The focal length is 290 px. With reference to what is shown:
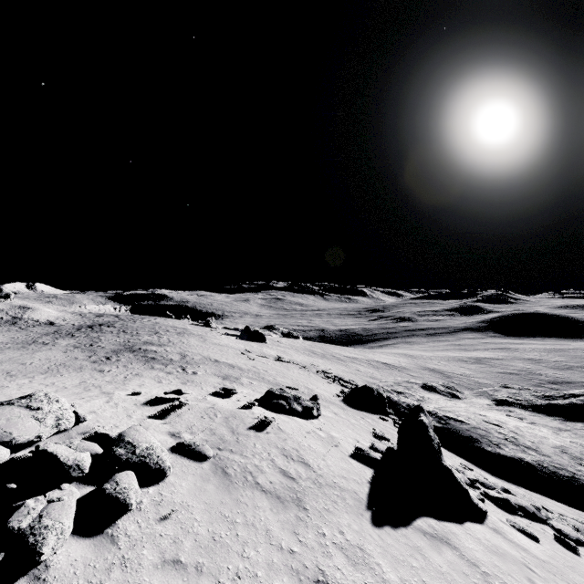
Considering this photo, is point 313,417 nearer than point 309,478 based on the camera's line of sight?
No

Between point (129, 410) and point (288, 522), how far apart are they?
740cm

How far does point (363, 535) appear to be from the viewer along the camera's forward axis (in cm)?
736

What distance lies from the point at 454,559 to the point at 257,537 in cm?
520

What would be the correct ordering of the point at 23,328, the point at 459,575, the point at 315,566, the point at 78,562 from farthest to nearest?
the point at 23,328, the point at 459,575, the point at 315,566, the point at 78,562

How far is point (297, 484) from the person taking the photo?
8.59 m

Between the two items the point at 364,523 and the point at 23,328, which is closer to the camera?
the point at 364,523

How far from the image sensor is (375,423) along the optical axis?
2003 centimetres

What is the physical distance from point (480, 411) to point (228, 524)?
29.7 meters

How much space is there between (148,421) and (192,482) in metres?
3.91

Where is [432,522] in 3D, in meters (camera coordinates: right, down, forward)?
(4.25, 6.95, 8.80)

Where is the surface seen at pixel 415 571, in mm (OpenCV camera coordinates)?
(2840, 6424, 6707)

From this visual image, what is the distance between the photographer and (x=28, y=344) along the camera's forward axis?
104 ft

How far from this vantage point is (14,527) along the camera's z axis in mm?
4637

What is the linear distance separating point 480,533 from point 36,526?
1163cm

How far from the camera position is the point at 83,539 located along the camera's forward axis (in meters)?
5.27

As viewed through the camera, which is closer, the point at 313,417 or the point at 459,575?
the point at 459,575

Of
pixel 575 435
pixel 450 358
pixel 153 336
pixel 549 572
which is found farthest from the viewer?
pixel 450 358

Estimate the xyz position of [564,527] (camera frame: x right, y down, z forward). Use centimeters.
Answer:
(1084, 938, 1162)

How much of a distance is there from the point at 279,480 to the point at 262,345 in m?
43.4

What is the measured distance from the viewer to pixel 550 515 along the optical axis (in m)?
12.6

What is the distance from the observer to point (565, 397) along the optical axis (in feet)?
107

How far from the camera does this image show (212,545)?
230 inches
